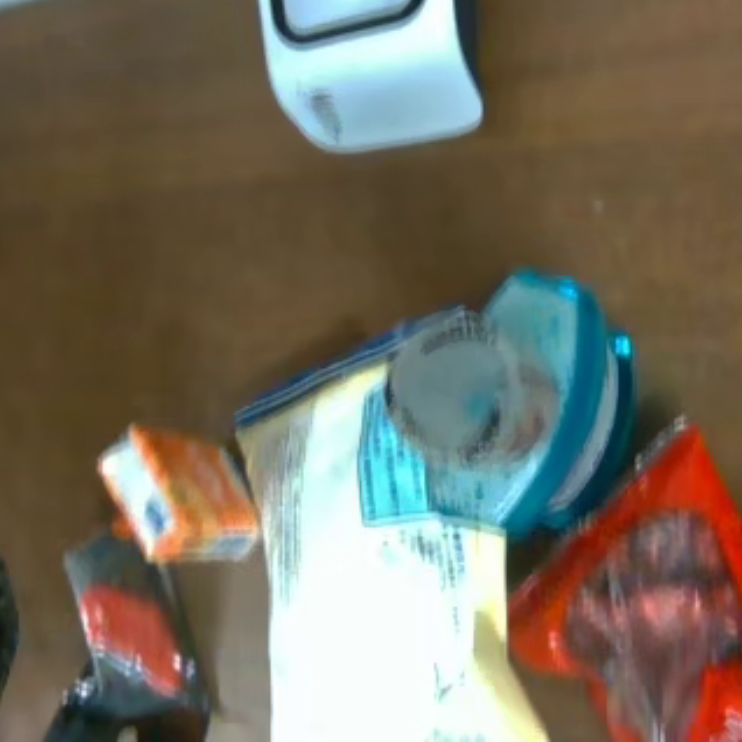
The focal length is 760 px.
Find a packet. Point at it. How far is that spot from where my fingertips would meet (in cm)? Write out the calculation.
Where the fingertips would meet: pixel (374, 597), depth ≈ 9.5 cm
Packet: pixel (166, 472), depth ≈ 31.3 cm
Ahead = object depth - fingertip depth = 31.3 - 9.5 = 21.8 cm
Right of the fingertips ≈ -8.6 cm
Down from the fingertips ≈ 2.9 cm
Total distance = sqrt(ahead^2 + right^2 + down^2) = sqrt(21.8^2 + (-8.6)^2 + 2.9^2) = 23.6 cm
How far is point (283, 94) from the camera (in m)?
0.344
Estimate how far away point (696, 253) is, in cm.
30.8
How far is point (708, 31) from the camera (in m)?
0.323
